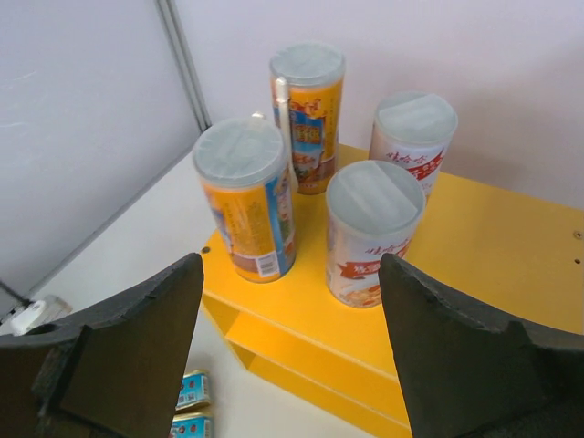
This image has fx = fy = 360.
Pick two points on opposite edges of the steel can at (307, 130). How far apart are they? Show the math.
Physical span ≈ 15.1 cm
Endpoints: (307, 42), (307, 193)
Span in pixels = 193 - 42 = 151 px
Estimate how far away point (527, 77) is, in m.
0.515
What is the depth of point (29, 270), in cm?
78.0
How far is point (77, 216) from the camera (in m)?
0.828
